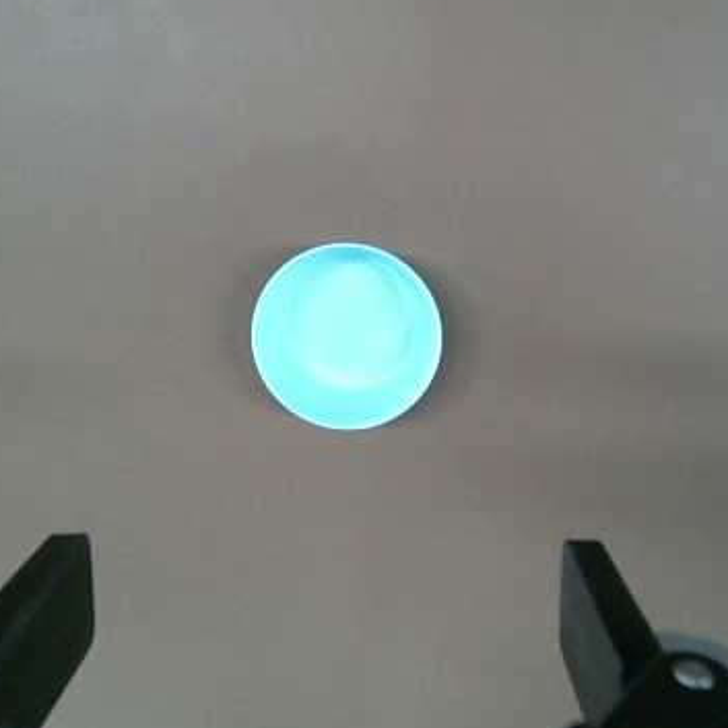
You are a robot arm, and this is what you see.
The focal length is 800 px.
the blue bowl near column 347, row 320 width (real): 4.9 inches.
